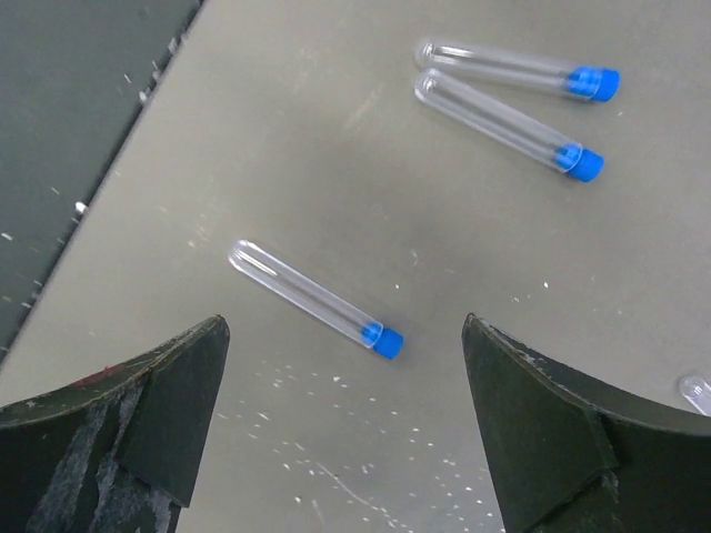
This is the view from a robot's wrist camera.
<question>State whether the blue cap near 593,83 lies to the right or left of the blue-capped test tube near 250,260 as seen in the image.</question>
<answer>Right.</answer>
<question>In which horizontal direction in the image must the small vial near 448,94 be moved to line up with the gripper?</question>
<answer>Left.</answer>
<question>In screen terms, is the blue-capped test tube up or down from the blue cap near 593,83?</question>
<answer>Down.</answer>
